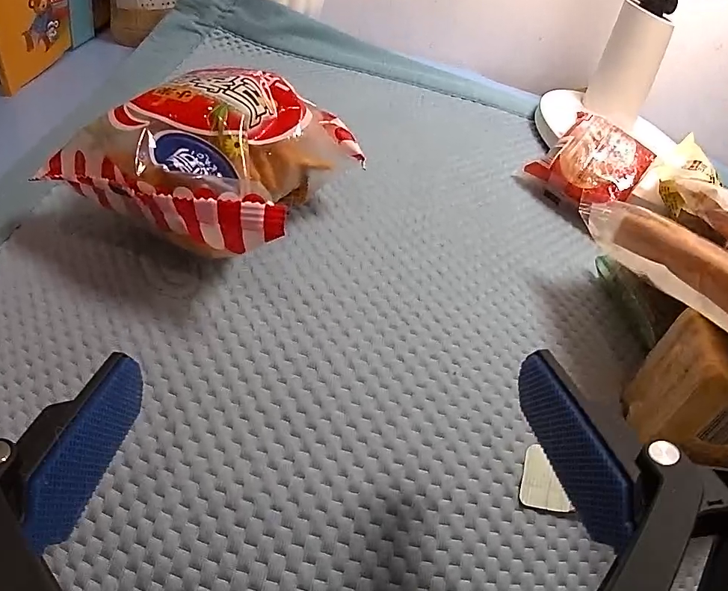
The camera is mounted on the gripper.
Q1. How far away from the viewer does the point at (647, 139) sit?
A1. Somewhere near 30.7 cm.

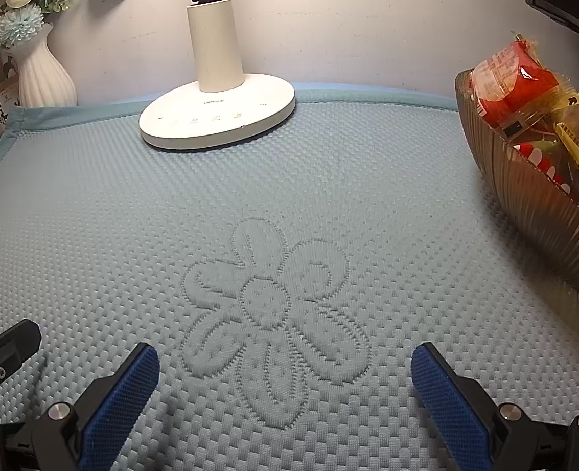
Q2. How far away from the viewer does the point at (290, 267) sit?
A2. Somewhere near 16.0 cm.

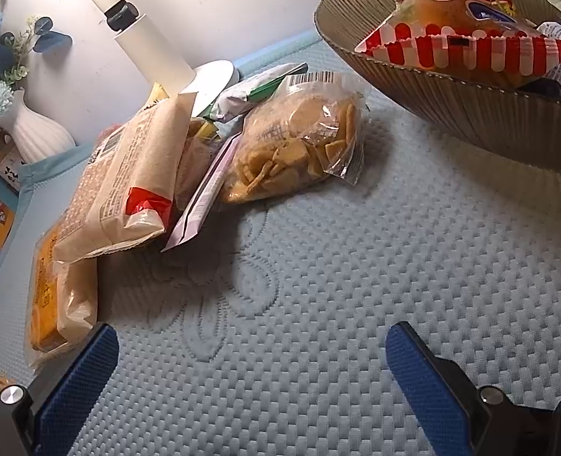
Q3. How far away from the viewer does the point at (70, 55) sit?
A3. Somewhere near 38.0 cm.

